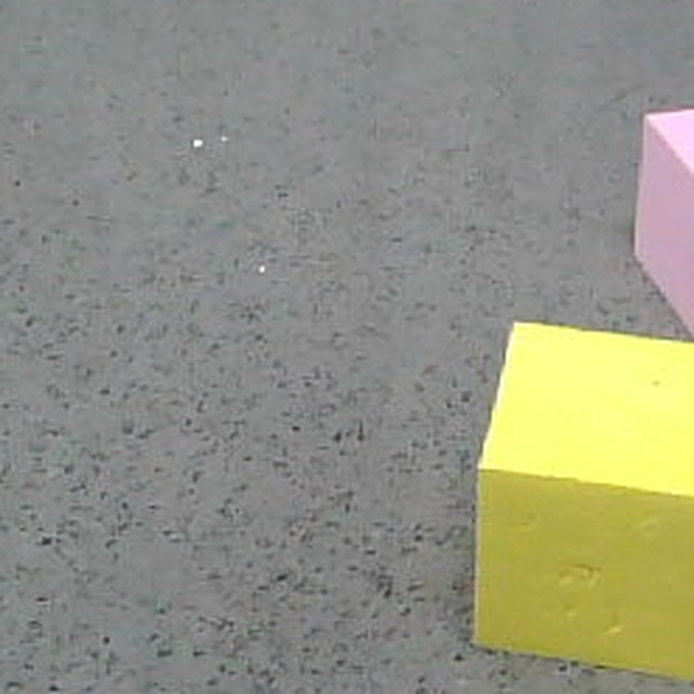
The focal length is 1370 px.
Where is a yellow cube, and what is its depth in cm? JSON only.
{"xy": [602, 484], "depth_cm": 32.4}
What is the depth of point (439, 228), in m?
0.534
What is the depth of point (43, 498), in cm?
40.3
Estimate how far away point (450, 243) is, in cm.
52.7
